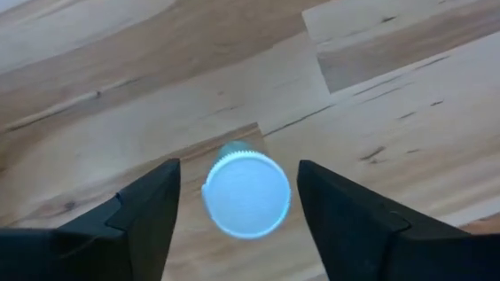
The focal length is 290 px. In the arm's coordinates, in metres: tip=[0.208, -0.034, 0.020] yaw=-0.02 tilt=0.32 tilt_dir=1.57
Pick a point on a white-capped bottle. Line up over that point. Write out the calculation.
White-capped bottle: pixel (245, 193)
Spot straight below the gripper: (245, 174)
Offset right in the picture ≈ -0.001 m
Offset up in the picture ≈ -0.001 m
Picture right, in the arm's axes = (cos(yaw), sin(yaw)) = (cos(-0.02), sin(-0.02)) = (1.000, -0.020)
Picture up, in the arm's axes = (-sin(yaw), cos(yaw)) = (0.020, 1.000)
Move = offset right · picture right + offset up · picture up = -0.001 · (1.000, -0.020) + (-0.001) · (0.020, 1.000) = (-0.001, -0.001) m
Target = tip + move = (0.208, -0.034) + (-0.001, -0.001) = (0.207, -0.035) m
Distance to move = √((-0.001)² + (-0.001)²) = 0.001 m
Already lined up (within 0.02 m)? 0.001 < 0.02, so yes
